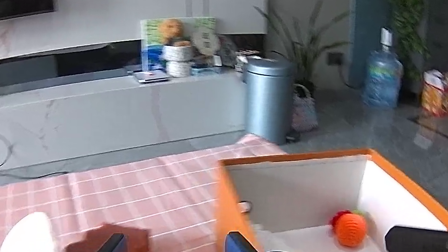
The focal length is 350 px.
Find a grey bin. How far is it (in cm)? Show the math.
Location: (268, 99)
Edges: (247, 101), (293, 101)
Span in the image = 293 - 247 = 46 px
Real span ≈ 22.2 cm
Depth = focal length * real span / span in the image = 350 * 22.2 / 46 = 168.9 cm
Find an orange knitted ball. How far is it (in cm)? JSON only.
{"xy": [349, 228], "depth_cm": 38.7}
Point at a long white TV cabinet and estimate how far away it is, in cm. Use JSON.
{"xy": [64, 122], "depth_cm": 151.9}
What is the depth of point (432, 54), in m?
2.065
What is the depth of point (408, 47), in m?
2.120
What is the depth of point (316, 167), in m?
0.401
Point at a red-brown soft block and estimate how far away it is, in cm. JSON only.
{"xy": [136, 243], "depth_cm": 36.3}
